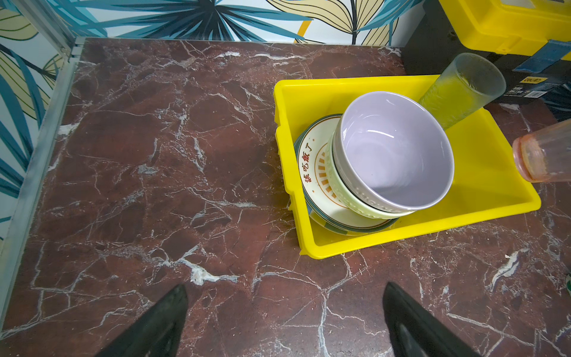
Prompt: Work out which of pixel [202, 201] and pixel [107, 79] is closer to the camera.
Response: pixel [202, 201]

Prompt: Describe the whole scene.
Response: A yellow bin holding bowls, plates and a see-through cup rests on a reddish-brown surface with white veins. Another clear cup is at the right edge, and a yellow and black container is in the top right corner. The dark fingers of a gripper show at the bottom, and a leaf-patterned backdrop runs along the top and left.

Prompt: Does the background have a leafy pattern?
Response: Yes, there is a pattern of blue and cream leaves behind the surface.

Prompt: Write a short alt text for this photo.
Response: Stacked dishes and a clear cup sit in a yellow tray on a dark reddish-brown marbled surface.

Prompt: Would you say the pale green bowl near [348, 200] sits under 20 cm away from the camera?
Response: no

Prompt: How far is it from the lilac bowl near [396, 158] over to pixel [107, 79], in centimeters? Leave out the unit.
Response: 53.8

